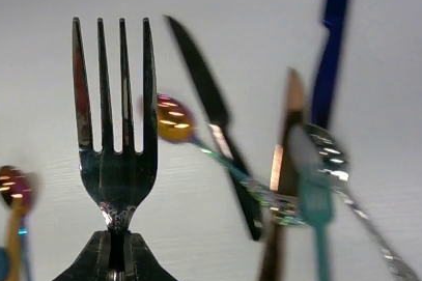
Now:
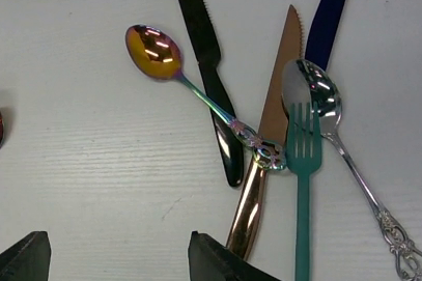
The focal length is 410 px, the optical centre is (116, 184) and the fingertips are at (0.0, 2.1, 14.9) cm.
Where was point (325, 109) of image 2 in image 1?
[332, 168]
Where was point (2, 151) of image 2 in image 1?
[33, 215]
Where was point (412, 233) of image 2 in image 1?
out of view
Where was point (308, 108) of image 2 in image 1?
[317, 167]
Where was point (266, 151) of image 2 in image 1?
[282, 208]
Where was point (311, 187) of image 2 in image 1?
[327, 236]
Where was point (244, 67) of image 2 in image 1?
[252, 125]
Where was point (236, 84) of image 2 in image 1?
[247, 141]
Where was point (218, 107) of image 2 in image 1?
[233, 167]
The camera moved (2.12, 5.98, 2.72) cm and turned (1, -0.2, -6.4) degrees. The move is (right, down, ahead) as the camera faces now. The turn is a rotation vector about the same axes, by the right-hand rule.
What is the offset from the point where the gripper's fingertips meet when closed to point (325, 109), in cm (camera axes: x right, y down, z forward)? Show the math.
Same point in image 1: (332, 168)
Lens distortion: small
Corrected for the turn = (332, 168) rotated by (-1, 0.2, 6.4) degrees = (334, 199)
Shift in y = 199 - 109 = 90 px
Pixels from centre = 199 - 184 = 15 px
Depth = (focal length * move down - pixels from centre * move ahead) / shift = (410 * 5.98 - 15 * 2.72) / 90 = (2451.8 - 40.8) / 90 = 2411 / 90 = 26.8 cm
Right of the camera = (x - centre x) * depth / focal length = (325 - 116) * 26.8 / 410 = 13.7 cm
Down from the camera = (y - centre y) * depth / focal length = (109 - 184) * 26.8 / 410 = -4.9 cm
From the fingertips = (right, down, depth) - fingertips = (13.7, -4.9, 26.8) - (0.0, 2.1, 14.9) = (13.7, -7.0, 11.9) cm
Would the fingertips close on that exact spot? no
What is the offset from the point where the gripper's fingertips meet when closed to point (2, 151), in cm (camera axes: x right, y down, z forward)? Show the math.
Same point in image 1: (33, 215)
Lens distortion: small
Corrected for the turn = (33, 215) rotated by (-1, 0.2, 6.4) degrees = (31, 213)
Shift in y = 213 - 151 = 62 px
Pixels from centre = 213 - 184 = 29 px
Depth = (focal length * move down - pixels from centre * move ahead) / shift = (410 * 5.98 - 29 * 2.72) / 62 = (2451.8 - 78.88) / 62 = 2372.92 / 62 = 38.3 cm
Right of the camera = (x - centre x) * depth / focal length = (2 - 116) * 38.3 / 410 = -10.6 cm
Down from the camera = (y - centre y) * depth / focal length = (151 - 184) * 38.3 / 410 = -3.1 cm
From the fingertips = (right, down, depth) - fingertips = (-10.6, -3.1, 38.3) - (0.0, 2.1, 14.9) = (-10.6, -5.2, 23.4) cm
Would the fingertips close on that exact spot? no
